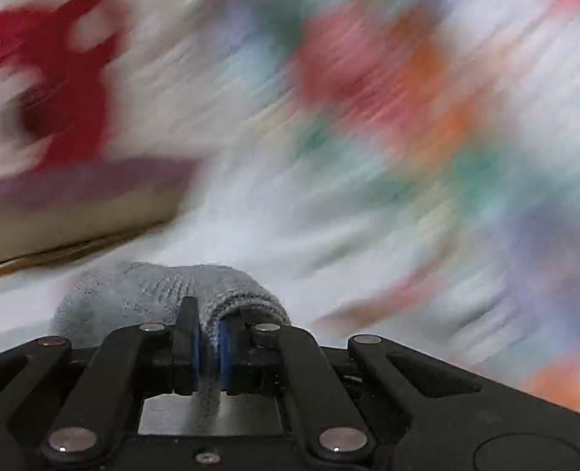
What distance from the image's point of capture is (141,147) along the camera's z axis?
0.466m

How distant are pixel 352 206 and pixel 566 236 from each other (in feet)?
0.671

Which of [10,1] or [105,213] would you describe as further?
[105,213]

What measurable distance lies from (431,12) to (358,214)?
197 millimetres

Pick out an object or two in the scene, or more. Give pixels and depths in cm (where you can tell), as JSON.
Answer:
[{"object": "bunched grey sleeve", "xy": [163, 291]}, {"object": "colourful patterned cloth", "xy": [489, 23], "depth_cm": 30.5}]

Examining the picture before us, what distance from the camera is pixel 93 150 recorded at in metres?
0.430

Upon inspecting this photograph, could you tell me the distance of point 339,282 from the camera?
41.0cm

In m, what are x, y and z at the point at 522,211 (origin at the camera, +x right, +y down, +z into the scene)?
(0.184, -0.016, 0.330)

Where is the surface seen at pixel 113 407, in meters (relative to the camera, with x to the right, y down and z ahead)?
(-0.026, 0.027, 0.064)

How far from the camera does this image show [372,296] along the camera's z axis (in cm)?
39.5

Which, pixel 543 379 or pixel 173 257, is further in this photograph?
pixel 173 257

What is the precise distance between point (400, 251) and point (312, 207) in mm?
95

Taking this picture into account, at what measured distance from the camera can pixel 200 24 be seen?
0.443m

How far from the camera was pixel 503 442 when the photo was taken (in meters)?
0.059

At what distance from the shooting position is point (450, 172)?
402mm

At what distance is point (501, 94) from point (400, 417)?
0.312m

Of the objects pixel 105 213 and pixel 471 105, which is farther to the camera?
pixel 105 213

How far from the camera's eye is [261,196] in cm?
46.1
